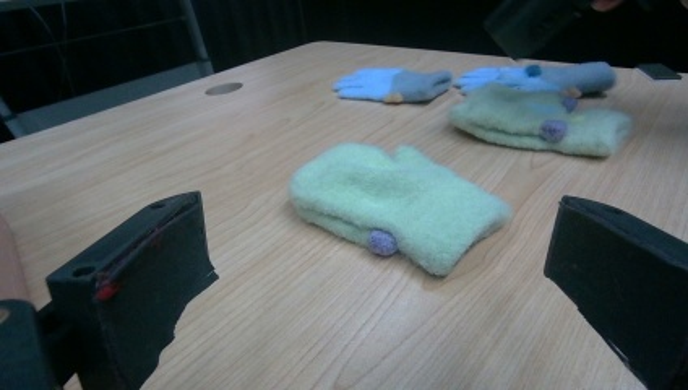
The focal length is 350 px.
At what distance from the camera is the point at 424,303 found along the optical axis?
15.6 cm

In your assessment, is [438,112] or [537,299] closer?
[537,299]

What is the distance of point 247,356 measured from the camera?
144 millimetres

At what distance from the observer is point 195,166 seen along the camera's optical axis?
0.951 feet

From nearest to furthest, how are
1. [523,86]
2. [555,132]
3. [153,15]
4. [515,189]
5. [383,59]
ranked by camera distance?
[515,189]
[555,132]
[523,86]
[383,59]
[153,15]

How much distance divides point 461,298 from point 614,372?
0.187ft

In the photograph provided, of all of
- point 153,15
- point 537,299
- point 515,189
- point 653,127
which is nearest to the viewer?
point 537,299

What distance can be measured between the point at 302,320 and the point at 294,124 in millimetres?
223

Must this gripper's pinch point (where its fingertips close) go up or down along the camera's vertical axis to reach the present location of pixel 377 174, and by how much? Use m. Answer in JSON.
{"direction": "up", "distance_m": 0.020}

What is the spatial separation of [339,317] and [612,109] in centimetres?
29.4

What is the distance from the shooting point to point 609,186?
209mm

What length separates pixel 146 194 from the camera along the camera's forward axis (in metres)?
0.263

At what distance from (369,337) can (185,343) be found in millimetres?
80

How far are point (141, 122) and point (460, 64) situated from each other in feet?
1.265

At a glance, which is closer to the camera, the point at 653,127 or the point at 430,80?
the point at 653,127

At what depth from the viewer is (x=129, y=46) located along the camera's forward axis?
59.10 inches

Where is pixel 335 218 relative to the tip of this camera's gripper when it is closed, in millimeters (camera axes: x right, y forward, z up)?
(-15, 85, -6)

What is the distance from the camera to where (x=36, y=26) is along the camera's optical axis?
1283 millimetres

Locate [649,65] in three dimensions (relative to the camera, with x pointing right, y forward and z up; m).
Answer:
(0.319, 0.365, 0.135)

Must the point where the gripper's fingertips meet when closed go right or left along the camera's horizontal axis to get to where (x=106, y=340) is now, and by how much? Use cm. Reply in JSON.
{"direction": "left", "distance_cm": 5.0}

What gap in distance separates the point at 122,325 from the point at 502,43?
0.242m

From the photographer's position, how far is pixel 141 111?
1.414 ft

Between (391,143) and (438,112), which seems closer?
(391,143)

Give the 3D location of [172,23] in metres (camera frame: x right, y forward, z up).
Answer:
(-0.784, 1.601, 0.786)

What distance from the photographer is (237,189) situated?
252 mm

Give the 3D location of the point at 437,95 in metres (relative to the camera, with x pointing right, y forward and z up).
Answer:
(0.093, 0.350, 0.100)

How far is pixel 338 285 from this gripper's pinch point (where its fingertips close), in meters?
0.068
